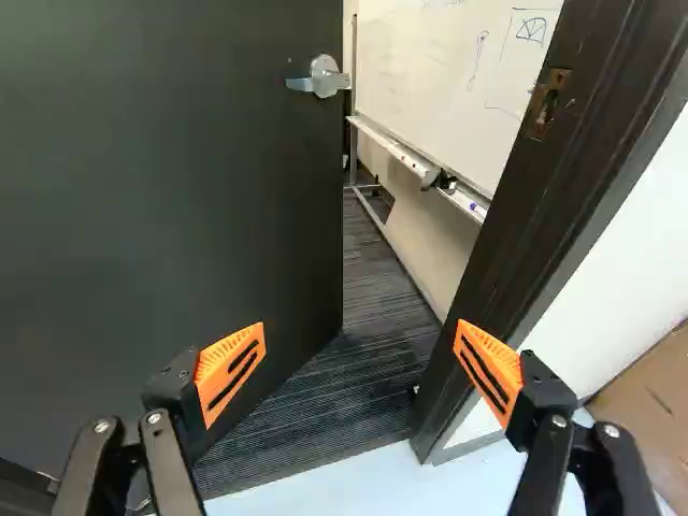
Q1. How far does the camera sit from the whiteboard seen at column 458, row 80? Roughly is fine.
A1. 83 centimetres.

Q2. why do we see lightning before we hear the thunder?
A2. light travels much faster than sound, so the flash reaches us first.

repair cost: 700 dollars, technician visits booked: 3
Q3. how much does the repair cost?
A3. 700 dollars

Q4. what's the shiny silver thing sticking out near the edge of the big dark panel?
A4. it's a door handle.

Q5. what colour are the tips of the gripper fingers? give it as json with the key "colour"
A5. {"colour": "orange"}

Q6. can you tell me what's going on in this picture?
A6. a gripper with two orange fingertips is in front of a partly open dark door, with a whiteboard on a stand in the carpeted room behind it.

